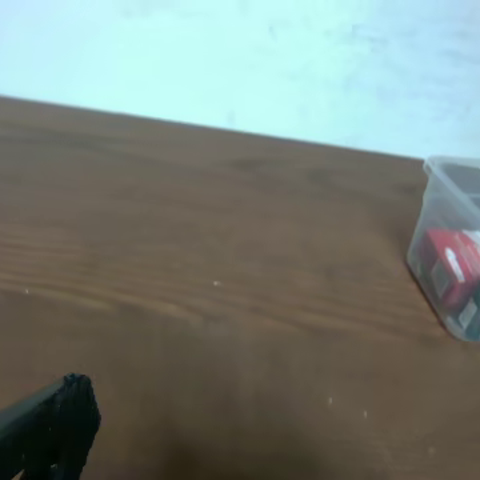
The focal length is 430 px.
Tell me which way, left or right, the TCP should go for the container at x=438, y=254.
Easy: right.
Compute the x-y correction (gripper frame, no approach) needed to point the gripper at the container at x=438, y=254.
Go 4.6 in right and 3.5 in down.
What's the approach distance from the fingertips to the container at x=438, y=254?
9.2 in forward.
